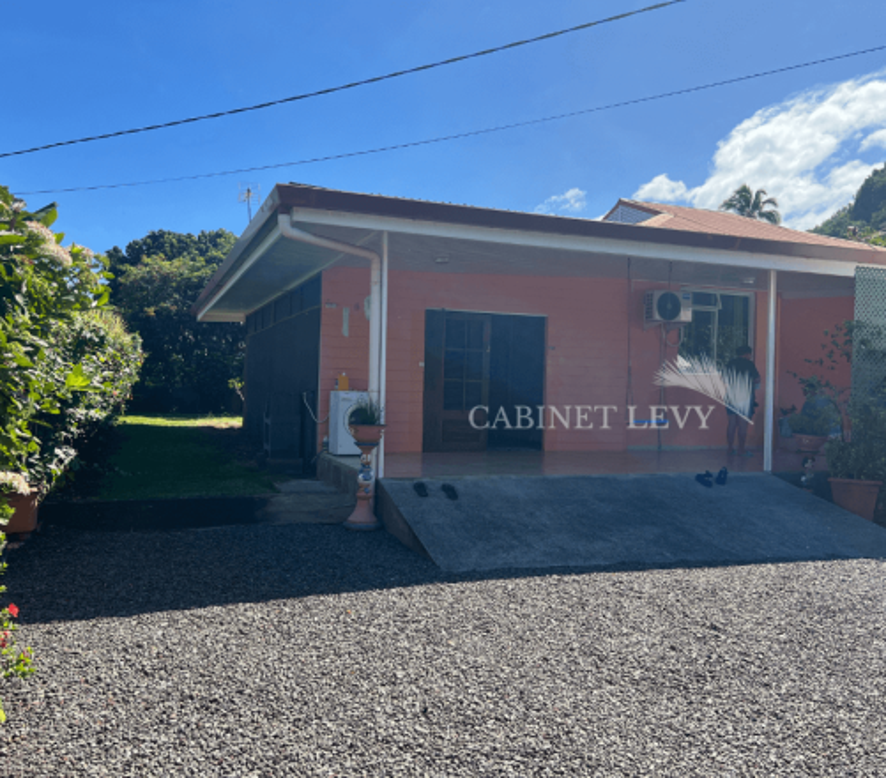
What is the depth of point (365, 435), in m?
5.104
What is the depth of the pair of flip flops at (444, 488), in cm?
525.8
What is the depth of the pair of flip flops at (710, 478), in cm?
607.6
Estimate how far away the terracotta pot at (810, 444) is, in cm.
682.2
